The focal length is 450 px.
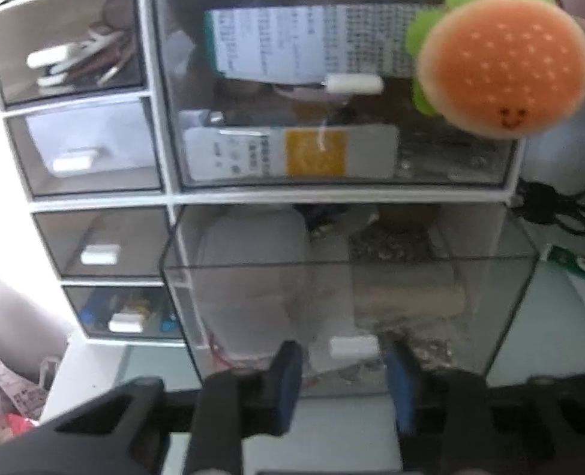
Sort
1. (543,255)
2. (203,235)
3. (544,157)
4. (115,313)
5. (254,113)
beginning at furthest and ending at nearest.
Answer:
(544,157)
(543,255)
(115,313)
(203,235)
(254,113)

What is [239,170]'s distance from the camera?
0.630 feet

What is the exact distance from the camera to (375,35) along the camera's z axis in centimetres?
15.7

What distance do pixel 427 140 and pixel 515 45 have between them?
0.063m

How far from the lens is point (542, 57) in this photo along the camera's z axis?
12.6 cm

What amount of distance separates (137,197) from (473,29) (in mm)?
156

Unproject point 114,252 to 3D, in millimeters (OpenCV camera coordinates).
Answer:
(-93, 7, 217)

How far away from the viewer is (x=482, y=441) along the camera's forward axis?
0.212 feet

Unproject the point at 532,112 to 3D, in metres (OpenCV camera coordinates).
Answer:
(0.085, -0.046, 0.138)

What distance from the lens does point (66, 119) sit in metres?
0.180

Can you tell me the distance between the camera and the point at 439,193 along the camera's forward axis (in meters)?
0.185

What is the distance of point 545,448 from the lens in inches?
2.40

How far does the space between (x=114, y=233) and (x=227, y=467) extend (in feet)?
0.571

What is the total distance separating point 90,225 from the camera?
211 millimetres

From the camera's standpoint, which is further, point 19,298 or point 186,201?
point 19,298

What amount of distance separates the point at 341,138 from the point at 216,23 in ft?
0.233

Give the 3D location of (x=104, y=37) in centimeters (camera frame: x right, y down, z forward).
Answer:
(-8.1, -8.3, 16.1)

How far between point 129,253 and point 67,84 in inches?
3.57

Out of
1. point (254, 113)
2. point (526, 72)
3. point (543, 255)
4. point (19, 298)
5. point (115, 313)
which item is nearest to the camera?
point (526, 72)

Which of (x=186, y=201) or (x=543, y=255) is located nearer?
(x=186, y=201)

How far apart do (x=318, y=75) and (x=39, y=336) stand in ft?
1.663

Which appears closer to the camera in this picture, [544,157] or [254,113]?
[254,113]

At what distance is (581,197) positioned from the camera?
0.288 metres
